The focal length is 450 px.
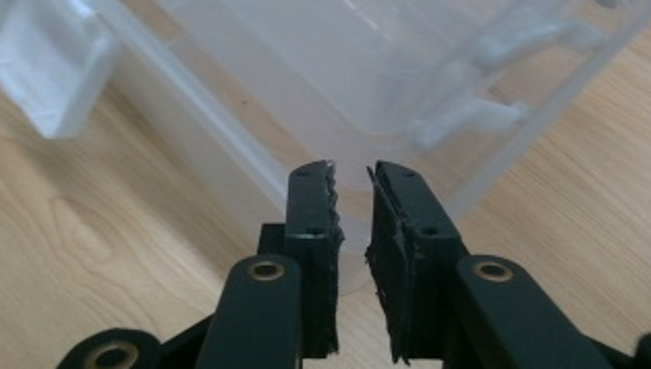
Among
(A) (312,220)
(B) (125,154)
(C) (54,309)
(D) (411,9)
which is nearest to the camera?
(A) (312,220)

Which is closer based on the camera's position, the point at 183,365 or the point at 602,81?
the point at 183,365

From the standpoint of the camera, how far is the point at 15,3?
173 millimetres

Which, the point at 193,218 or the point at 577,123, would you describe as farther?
the point at 577,123

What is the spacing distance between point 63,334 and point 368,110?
0.625ft

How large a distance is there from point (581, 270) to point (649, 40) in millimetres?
196

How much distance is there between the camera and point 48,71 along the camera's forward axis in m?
0.17

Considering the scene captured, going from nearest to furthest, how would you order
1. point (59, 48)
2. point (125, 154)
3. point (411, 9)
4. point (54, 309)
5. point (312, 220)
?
point (312, 220) < point (59, 48) < point (54, 309) < point (125, 154) < point (411, 9)

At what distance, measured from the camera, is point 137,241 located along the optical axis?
0.21m

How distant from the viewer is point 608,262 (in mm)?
242

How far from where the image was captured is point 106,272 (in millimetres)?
206

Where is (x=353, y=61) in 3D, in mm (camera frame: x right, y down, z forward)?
(17, -78, 281)

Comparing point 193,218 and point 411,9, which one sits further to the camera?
point 411,9

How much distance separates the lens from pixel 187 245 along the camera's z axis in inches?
8.52

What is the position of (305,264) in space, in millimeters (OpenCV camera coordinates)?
(-3, 14, 78)

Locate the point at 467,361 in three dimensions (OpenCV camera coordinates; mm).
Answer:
(22, 27, 70)

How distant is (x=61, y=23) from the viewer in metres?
0.16

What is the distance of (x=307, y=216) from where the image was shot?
83 mm

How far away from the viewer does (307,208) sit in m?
0.09

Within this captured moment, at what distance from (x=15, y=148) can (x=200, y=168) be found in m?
0.10

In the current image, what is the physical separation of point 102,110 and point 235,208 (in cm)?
9.4

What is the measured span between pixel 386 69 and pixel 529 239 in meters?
0.13

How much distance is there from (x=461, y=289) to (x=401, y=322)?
16 mm
